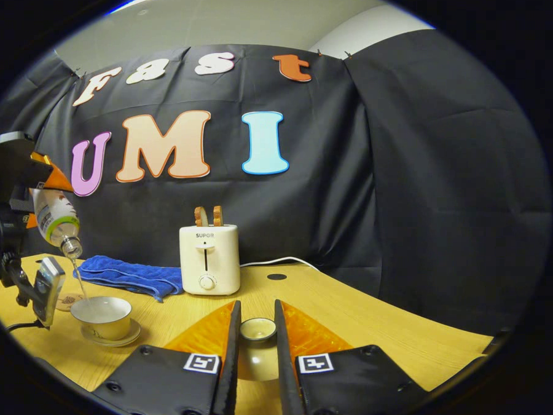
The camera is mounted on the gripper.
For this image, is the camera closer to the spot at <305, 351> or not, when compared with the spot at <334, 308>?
yes
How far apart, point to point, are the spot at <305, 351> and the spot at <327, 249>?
Straight line: 0.665 m.
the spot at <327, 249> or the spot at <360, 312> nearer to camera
The spot at <360, 312>, I think.
